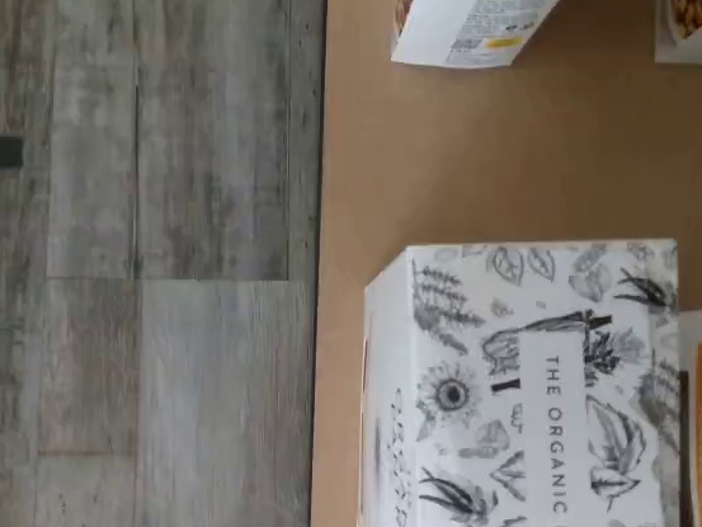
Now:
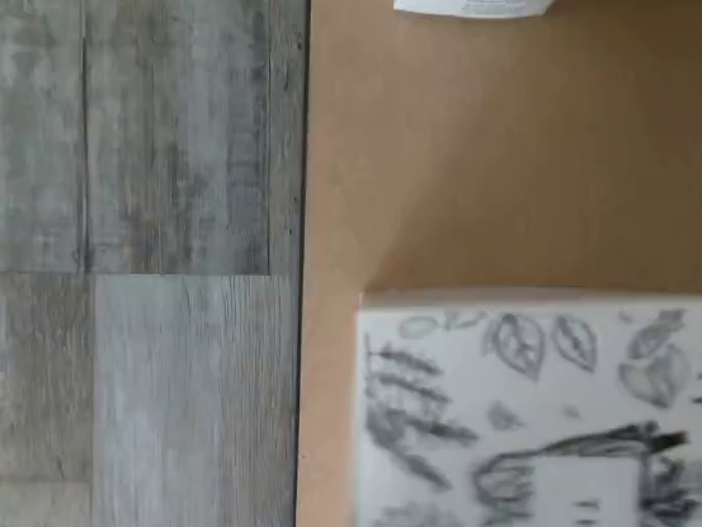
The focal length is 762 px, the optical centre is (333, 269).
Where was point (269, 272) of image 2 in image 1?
[288, 278]
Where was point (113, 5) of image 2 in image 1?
[161, 60]
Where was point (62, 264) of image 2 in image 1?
[115, 272]
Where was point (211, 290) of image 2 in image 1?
[239, 293]
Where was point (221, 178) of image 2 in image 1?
[248, 200]
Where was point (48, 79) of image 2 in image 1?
[107, 119]
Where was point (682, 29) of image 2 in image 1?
[621, 77]
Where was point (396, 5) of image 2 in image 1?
[392, 58]
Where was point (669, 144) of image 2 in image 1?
[612, 167]
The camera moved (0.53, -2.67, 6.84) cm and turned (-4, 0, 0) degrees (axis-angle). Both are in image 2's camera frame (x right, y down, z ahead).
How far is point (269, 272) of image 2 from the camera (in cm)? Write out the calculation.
In image 1: (288, 278)
Lens distortion: small
Corrected for the turn = (288, 278) rotated by (4, 0, 0) degrees = (288, 225)
Parallax in y = 225 − 272 = -47 px
Pixels from centre = 225 − 269 = -44 px
Depth = (focal length × move down − pixels from centre × move ahead) ÷ parallax = (762 × (-2.67) − (-44) × 6.84) ÷ (-47) = (-2034.54 − (-300.96)) ÷ (-47) = -1733.58 ÷ (-47) = 36.9 cm
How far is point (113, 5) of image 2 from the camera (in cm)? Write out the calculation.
In image 1: (161, 60)
Lens distortion: small
Corrected for the turn = (161, 60) rotated by (4, 0, 0) degrees = (157, 2)
Parallax in x = 157 − 113 = 44 px
Pixels from centre = 157 − 333 = -176 px
Depth = (focal length × move right − pixels from centre × move ahead) ÷ parallax = (762 × 0.53 − (-176) × 6.84) ÷ 44 = (403.86 − (-1203.84)) ÷ 44 = 1607.7 ÷ 44 = 36.5 cm
